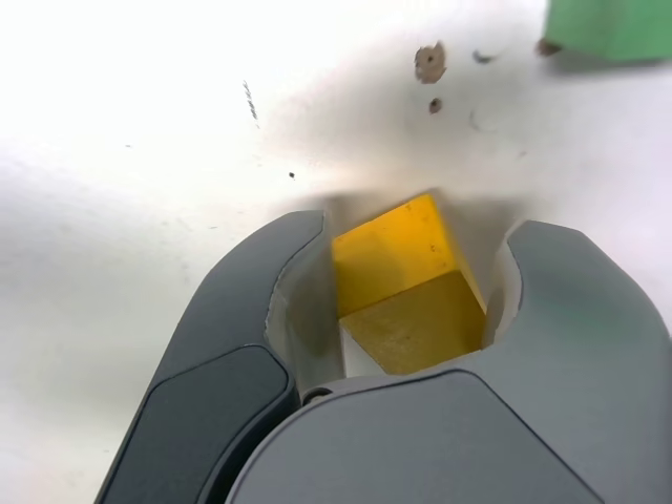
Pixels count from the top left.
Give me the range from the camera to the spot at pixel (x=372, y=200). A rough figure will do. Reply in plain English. 17 cm.
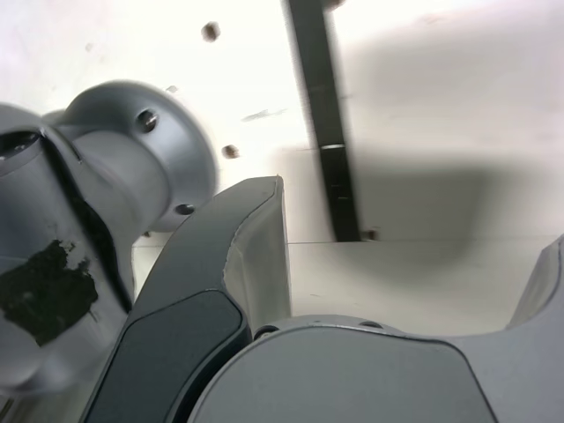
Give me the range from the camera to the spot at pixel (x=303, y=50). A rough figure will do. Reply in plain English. 17 cm.
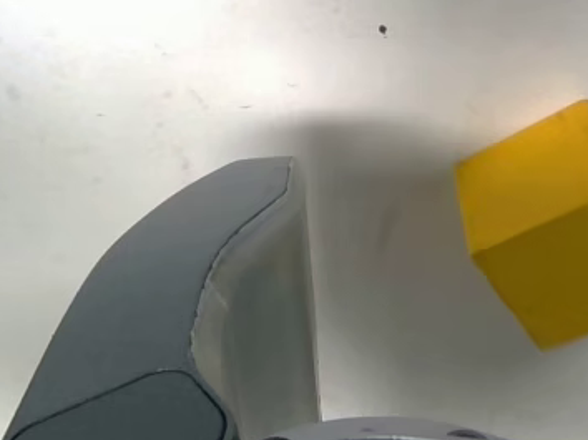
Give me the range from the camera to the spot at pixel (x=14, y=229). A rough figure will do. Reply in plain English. 22 cm.
